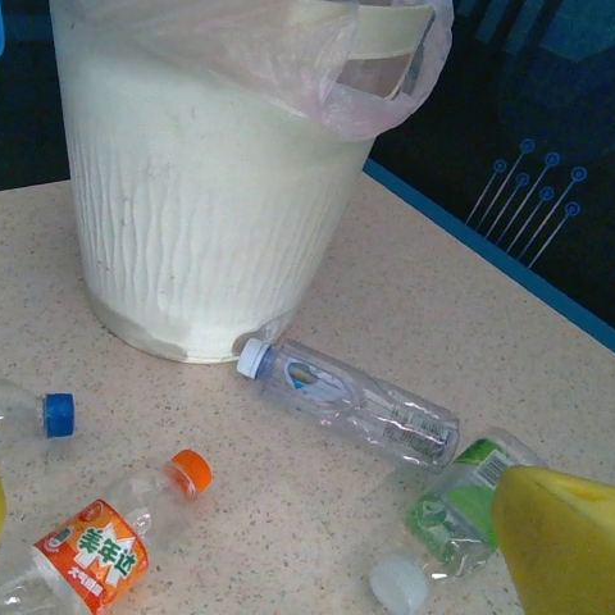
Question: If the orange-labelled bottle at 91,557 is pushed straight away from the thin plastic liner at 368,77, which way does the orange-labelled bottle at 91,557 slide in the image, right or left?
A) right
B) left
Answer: B) left

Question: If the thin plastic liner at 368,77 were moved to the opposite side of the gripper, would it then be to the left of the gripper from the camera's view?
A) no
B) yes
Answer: B) yes

